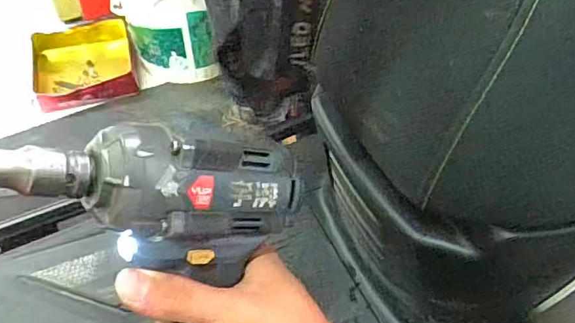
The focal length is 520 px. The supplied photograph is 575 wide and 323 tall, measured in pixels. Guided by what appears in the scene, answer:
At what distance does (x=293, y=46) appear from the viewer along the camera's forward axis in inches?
12.90

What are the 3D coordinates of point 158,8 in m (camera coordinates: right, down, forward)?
(-0.292, -0.347, 1.193)

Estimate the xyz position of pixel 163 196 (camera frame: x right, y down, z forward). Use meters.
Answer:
(-0.058, 0.016, 0.246)

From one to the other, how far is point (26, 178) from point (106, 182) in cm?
3.3

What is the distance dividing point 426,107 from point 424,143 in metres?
0.022

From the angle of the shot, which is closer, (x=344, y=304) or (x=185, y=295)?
(x=185, y=295)

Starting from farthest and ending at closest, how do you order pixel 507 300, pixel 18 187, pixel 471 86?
pixel 507 300 > pixel 471 86 > pixel 18 187

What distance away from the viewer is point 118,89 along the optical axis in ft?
4.181

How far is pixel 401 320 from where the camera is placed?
0.507 metres

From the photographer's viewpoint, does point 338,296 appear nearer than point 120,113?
Yes

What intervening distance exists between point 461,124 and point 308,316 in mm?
140

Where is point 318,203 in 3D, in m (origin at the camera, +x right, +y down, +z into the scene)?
(0.036, 0.049, 0.601)

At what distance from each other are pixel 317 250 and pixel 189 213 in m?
0.337

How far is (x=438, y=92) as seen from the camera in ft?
1.007

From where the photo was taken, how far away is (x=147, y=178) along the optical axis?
0.243 metres

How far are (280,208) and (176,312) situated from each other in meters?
0.079

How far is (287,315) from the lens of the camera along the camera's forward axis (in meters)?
0.279

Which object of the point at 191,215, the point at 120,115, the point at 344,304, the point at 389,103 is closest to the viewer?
the point at 191,215

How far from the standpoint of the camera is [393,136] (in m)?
0.339

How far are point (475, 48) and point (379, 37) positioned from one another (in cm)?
7.1

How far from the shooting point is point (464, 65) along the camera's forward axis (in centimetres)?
29.0

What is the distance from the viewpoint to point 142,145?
24.9 centimetres

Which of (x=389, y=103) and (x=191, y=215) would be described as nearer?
(x=191, y=215)
